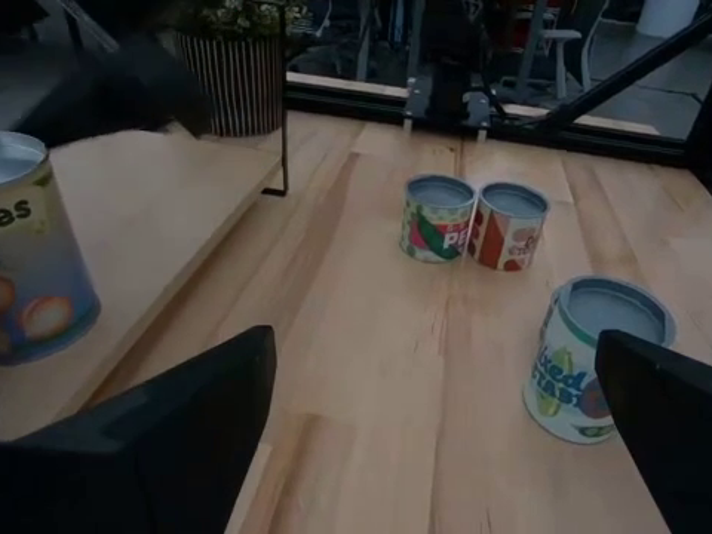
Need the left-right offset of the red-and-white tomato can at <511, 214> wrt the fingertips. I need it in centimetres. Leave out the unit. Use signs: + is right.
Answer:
8.0
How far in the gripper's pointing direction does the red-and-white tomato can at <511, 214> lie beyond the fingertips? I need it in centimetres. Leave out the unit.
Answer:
30.3
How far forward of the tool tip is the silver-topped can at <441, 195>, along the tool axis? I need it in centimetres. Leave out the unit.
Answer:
33.7
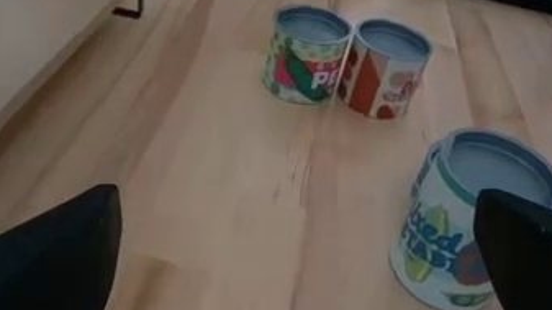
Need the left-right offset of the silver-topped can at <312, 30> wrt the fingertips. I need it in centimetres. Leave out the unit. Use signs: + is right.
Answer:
2.9
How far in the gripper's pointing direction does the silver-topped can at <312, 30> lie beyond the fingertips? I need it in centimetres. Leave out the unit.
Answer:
33.9
